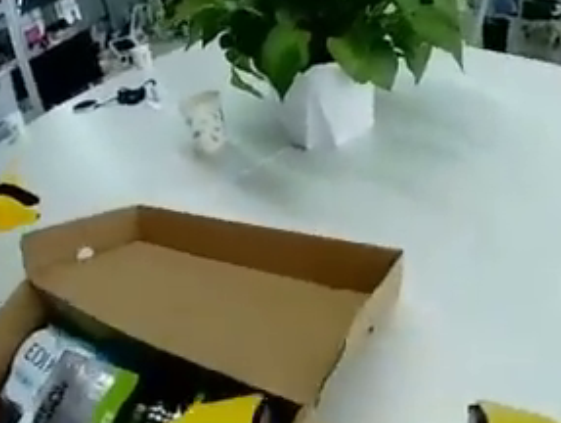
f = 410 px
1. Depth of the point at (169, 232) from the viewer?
About 420 millimeters from the camera.
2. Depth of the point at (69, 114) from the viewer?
About 1133 millimeters from the camera.
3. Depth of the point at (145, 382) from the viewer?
About 239 millimeters from the camera.
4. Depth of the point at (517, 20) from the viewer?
About 3246 millimeters from the camera.
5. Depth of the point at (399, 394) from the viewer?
About 258 millimeters from the camera.
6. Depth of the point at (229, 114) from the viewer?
About 757 millimeters from the camera.
